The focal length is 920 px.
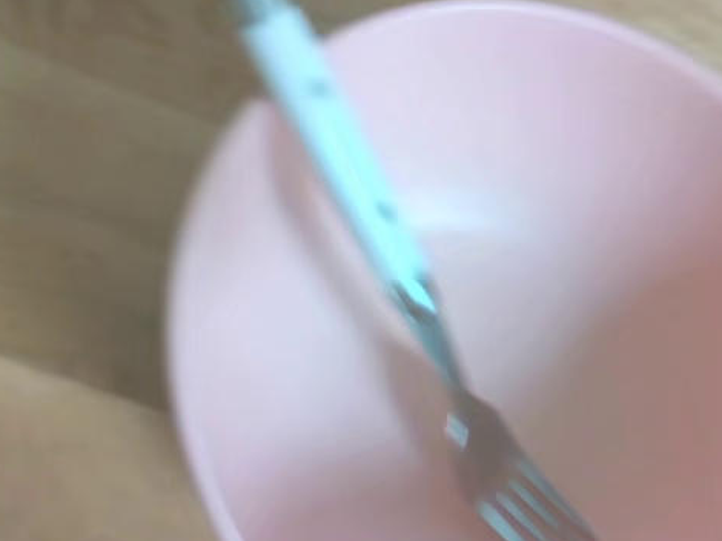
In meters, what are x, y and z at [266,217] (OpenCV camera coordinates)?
(-0.028, -0.015, 0.272)

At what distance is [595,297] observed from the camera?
1.010ft

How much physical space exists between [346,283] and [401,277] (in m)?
0.047

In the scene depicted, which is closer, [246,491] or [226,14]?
[246,491]

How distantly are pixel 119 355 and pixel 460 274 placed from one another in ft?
0.387

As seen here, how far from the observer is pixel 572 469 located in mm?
295

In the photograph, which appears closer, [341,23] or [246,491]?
[246,491]

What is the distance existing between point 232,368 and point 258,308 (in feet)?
0.071

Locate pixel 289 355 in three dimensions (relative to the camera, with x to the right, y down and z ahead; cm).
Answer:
(-2.2, 2.6, 28.1)

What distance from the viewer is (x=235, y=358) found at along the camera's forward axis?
26.1cm

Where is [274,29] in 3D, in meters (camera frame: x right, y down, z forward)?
(-0.022, -0.060, 0.237)

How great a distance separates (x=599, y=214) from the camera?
303 mm

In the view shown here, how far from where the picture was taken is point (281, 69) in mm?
239

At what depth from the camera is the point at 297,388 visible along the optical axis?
11.01 inches

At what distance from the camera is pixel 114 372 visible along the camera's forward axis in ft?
1.031

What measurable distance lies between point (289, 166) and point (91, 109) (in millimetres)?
94

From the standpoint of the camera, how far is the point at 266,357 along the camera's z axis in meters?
0.273

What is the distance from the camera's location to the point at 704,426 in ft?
0.927

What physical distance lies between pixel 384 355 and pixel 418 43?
10.2cm

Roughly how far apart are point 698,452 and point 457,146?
122 mm
